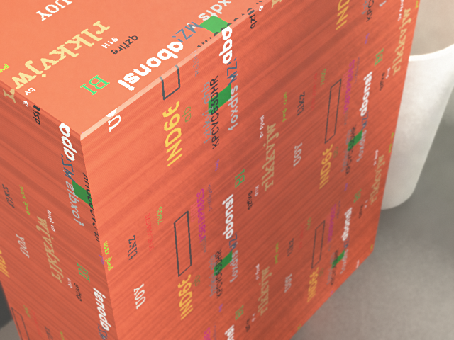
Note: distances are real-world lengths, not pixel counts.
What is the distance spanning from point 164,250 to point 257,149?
0.044 m

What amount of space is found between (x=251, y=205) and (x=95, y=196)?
0.086 meters

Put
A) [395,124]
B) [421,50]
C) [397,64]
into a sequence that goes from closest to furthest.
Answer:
[397,64]
[395,124]
[421,50]

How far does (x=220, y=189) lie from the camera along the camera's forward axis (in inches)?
10.81

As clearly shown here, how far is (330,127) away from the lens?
31.8 cm

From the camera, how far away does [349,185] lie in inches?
14.30

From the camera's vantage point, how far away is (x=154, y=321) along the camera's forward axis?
28.5cm

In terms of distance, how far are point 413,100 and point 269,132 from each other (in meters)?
0.128

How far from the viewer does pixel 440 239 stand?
44.2 cm

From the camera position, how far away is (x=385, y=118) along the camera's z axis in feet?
1.172

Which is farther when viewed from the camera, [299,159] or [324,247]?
[324,247]

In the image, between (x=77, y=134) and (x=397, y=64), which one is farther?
(x=397, y=64)

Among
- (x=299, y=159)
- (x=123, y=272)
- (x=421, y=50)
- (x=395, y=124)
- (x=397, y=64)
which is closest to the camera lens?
(x=123, y=272)

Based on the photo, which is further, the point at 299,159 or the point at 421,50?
the point at 421,50

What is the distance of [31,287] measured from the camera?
0.989ft

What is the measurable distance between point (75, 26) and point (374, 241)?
0.779 ft

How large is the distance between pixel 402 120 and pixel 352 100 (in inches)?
3.31

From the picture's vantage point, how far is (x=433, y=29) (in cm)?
42.0

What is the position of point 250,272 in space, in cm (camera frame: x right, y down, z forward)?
(0.9, 3.8, 32.8)

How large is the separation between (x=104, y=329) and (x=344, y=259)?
16.1cm

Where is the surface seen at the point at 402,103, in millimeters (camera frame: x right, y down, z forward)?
(77, -29, 389)

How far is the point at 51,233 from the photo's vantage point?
0.843 feet

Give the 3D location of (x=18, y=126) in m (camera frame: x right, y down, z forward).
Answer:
(-0.053, -0.011, 0.227)
